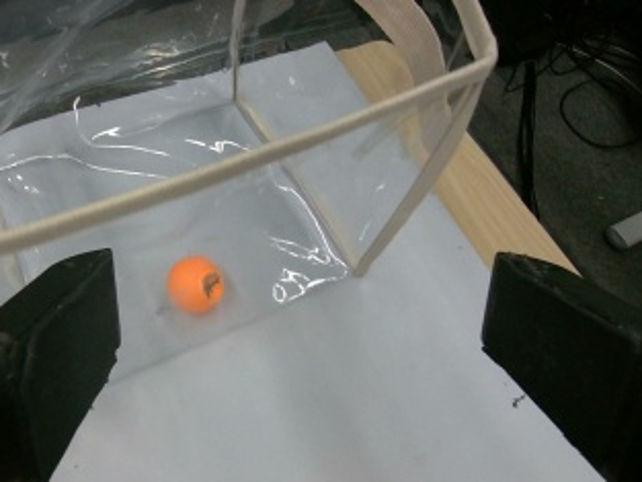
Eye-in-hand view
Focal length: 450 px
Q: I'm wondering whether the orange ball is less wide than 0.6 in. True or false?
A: false
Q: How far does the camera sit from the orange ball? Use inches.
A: 12.6 in
